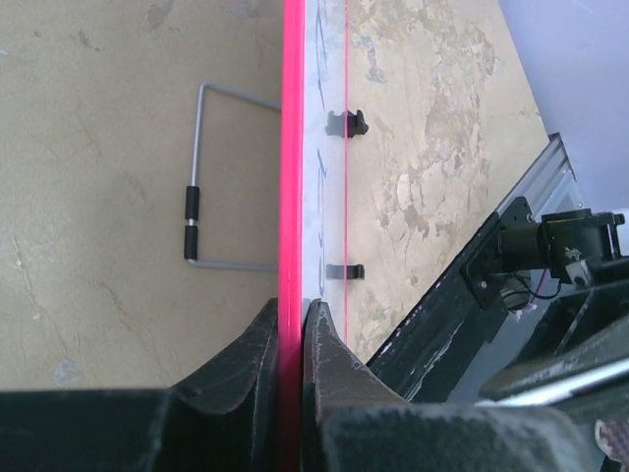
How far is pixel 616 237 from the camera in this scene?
45.8 cm

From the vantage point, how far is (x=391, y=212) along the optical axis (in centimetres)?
48.0

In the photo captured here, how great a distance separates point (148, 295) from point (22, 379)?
0.091m

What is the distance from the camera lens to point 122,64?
0.318 meters

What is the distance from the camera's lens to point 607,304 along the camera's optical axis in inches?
8.07

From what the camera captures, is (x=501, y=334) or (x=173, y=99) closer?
(x=173, y=99)

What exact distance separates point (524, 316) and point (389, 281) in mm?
283

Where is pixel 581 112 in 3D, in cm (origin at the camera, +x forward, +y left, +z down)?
(70.1, -44.9, -20.8)

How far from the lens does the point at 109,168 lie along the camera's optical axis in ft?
1.003

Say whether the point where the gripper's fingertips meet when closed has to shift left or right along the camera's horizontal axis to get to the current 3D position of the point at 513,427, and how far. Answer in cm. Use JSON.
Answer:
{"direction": "right", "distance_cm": 2.3}

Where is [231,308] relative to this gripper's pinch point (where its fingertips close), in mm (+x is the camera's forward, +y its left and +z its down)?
(203, 63, 34)

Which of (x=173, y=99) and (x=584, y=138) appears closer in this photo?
(x=173, y=99)

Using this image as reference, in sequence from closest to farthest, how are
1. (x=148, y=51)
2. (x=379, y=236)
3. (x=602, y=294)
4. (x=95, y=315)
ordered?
(x=602, y=294), (x=95, y=315), (x=148, y=51), (x=379, y=236)

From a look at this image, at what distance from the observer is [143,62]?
1.078 feet

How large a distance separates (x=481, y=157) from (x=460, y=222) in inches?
4.50

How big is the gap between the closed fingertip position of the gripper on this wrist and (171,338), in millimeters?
206

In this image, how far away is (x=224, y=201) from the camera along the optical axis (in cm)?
35.7

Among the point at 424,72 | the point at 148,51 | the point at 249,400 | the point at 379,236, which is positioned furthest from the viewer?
the point at 424,72

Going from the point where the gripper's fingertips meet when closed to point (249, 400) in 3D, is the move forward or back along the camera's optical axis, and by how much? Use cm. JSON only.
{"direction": "back", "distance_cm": 7.4}

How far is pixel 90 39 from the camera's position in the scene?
0.307 m

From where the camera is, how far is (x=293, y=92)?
115 mm

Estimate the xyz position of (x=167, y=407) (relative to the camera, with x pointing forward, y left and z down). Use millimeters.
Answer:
(38, 13, 16)

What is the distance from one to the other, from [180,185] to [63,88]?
3.99 inches

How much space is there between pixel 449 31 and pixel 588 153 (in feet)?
1.172

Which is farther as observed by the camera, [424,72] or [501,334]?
[501,334]

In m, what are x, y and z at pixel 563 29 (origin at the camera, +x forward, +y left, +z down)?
(0.647, -0.387, -0.321)

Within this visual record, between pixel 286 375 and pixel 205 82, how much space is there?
310 millimetres
